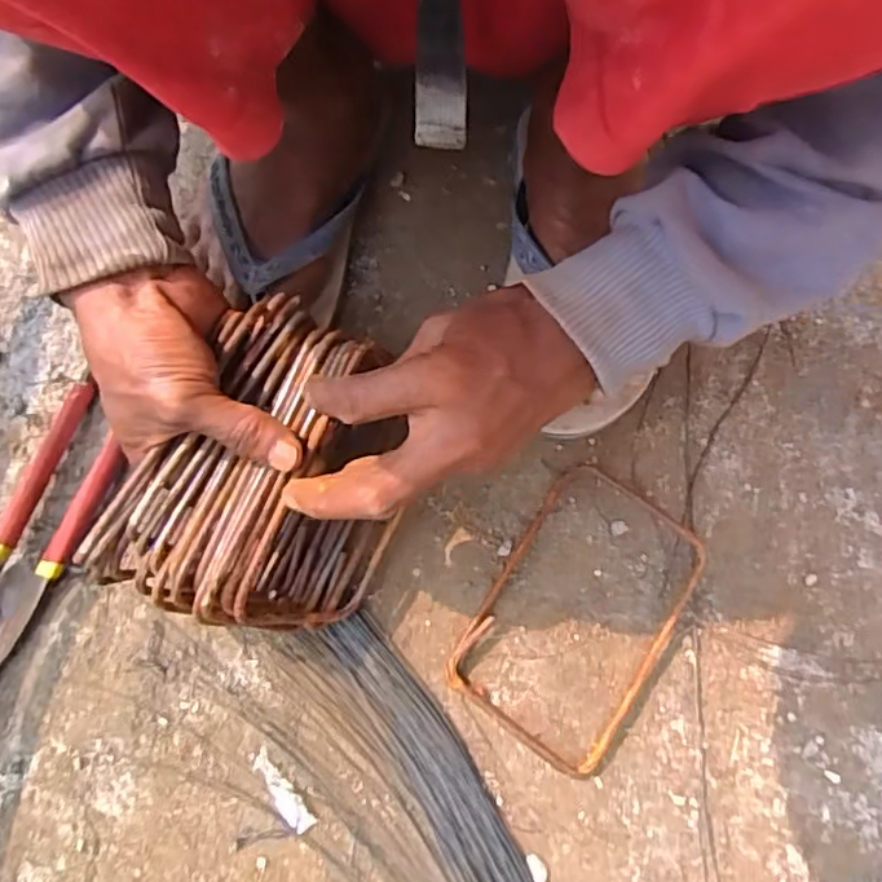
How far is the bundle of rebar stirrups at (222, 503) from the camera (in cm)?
39.2
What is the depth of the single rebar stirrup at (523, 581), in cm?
41.0
